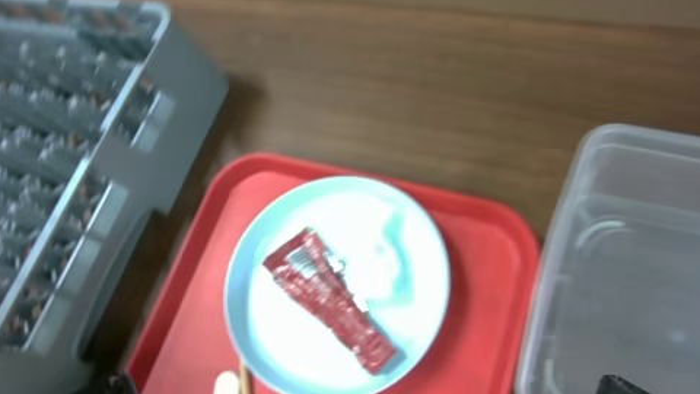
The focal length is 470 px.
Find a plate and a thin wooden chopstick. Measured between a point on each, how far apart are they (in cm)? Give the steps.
Plate: at (374, 225), depth ≈ 39.8 cm
Thin wooden chopstick: at (244, 371), depth ≈ 38.0 cm
Gap in the image plane ≈ 15.7 cm
Depth gap = 39.8 - 38.0 = 1.8 cm
Total distance = sqrt(gap in the image plane^2 + depth gap^2) = sqrt(15.7^2 + 1.8^2) = 15.8 cm
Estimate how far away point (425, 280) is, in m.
0.367
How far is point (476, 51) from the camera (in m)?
0.451
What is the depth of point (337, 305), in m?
0.372
